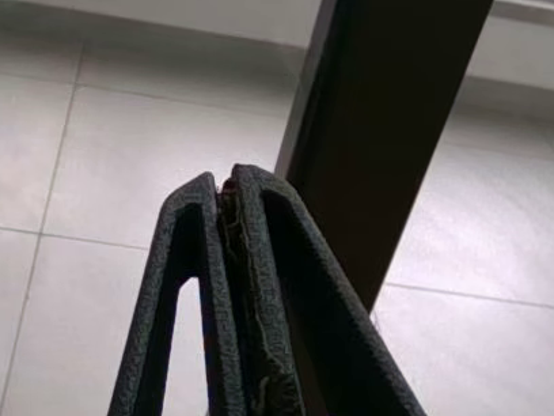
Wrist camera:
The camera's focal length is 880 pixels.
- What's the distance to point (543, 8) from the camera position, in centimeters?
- around 231.0 centimeters
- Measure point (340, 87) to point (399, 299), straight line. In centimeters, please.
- around 102.5 centimeters
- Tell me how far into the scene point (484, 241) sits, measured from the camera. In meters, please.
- around 1.806 meters
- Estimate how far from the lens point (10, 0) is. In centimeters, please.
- around 205.8 centimeters
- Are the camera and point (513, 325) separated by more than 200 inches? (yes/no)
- no
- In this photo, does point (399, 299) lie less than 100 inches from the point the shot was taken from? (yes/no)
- yes
